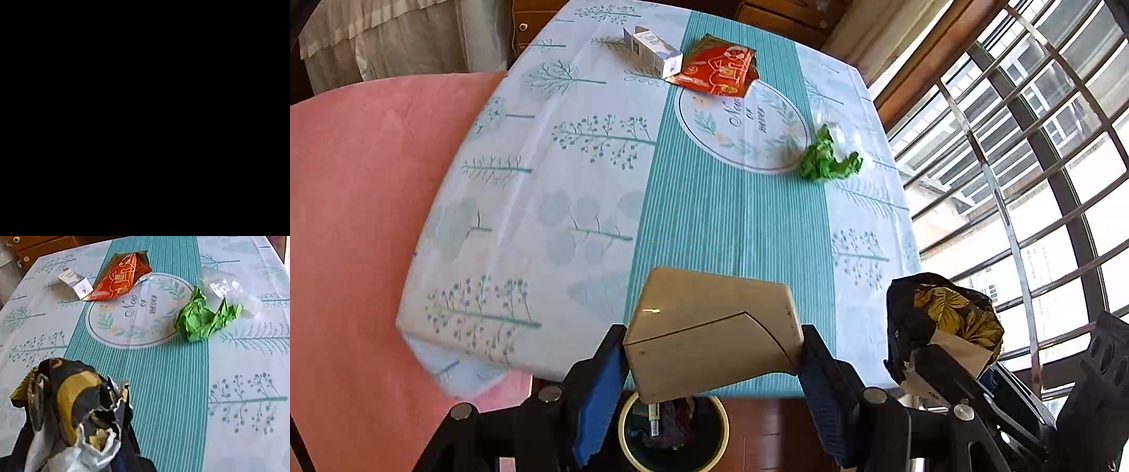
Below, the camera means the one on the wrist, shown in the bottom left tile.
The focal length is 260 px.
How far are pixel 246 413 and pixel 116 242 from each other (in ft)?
1.798

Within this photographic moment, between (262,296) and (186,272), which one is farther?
(186,272)

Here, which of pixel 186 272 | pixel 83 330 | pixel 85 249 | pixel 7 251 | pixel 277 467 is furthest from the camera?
pixel 7 251

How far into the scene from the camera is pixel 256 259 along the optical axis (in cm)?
48.7

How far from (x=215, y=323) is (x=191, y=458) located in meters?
0.180

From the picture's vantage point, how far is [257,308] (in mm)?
395

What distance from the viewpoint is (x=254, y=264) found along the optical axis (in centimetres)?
48.0

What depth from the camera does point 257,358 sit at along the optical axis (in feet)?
1.115

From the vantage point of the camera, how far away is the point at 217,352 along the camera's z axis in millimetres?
361

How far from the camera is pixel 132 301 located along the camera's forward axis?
0.473 m

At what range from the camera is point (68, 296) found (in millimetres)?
530

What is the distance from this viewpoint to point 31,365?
416mm

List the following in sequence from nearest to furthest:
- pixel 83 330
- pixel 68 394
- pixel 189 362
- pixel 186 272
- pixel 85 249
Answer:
pixel 68 394 < pixel 189 362 < pixel 83 330 < pixel 186 272 < pixel 85 249

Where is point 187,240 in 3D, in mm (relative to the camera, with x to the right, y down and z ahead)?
(117, -268, 588)

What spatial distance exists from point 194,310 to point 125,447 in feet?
0.958

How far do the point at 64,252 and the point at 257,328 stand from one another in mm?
579

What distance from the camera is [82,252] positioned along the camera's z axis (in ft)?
2.191

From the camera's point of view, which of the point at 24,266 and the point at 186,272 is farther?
the point at 24,266

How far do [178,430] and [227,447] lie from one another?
2.45 inches

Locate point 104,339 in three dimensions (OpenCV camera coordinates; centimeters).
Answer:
(-6.5, -2.3, 41.9)

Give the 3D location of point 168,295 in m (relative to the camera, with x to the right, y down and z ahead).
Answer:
(0.044, -0.105, 0.465)

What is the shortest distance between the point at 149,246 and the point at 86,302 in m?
0.231

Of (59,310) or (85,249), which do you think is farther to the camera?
(85,249)
